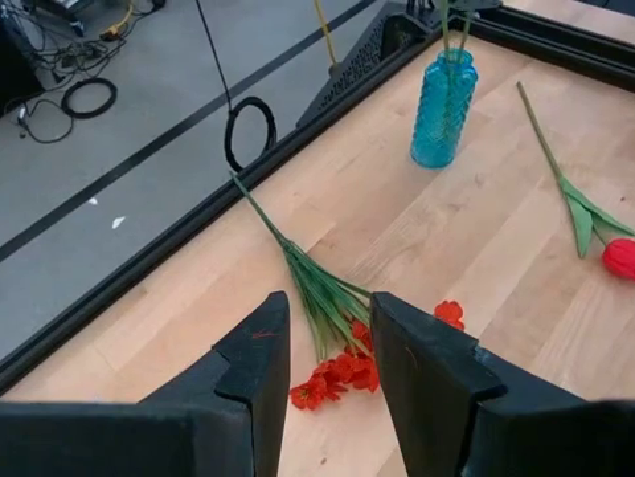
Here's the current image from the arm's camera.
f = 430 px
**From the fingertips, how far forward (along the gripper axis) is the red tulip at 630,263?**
About 28.2 cm

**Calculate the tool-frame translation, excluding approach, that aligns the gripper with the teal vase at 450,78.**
Right: 15.8 cm, then up: 6.4 cm

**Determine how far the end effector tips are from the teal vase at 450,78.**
About 41.7 cm

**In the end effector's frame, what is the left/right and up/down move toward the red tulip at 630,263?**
Right: 31.8 cm, then down: 10.2 cm

